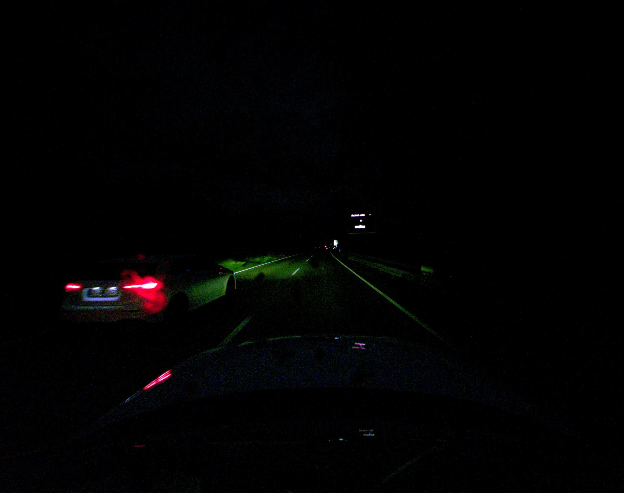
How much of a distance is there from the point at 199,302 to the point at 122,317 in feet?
7.25

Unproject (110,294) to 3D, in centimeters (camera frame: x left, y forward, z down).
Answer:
(281, 319, 67)

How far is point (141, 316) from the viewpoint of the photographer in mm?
3534

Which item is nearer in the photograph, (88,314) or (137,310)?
(88,314)

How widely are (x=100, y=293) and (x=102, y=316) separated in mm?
329

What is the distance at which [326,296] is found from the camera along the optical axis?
23.5 ft

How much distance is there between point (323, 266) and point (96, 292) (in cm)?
1513

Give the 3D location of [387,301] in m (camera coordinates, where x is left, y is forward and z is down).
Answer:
(-1.94, 6.35, 1.53)

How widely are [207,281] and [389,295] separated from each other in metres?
5.17

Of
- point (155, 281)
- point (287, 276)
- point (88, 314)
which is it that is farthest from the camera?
point (287, 276)

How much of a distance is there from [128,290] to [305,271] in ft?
37.5

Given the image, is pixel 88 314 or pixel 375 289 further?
pixel 375 289

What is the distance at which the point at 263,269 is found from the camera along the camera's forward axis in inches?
627

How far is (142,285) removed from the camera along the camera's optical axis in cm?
372

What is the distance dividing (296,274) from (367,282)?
4.72 meters

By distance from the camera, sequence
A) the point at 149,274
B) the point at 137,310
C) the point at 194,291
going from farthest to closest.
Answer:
1. the point at 194,291
2. the point at 149,274
3. the point at 137,310

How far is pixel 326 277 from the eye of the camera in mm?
11656

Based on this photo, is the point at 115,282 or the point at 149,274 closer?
the point at 115,282

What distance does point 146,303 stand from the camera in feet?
12.1

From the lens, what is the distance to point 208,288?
227 inches

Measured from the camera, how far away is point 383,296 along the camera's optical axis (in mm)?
6997

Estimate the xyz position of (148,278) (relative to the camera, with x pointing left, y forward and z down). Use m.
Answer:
(2.80, 3.90, 0.54)

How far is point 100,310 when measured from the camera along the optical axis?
3.06 m
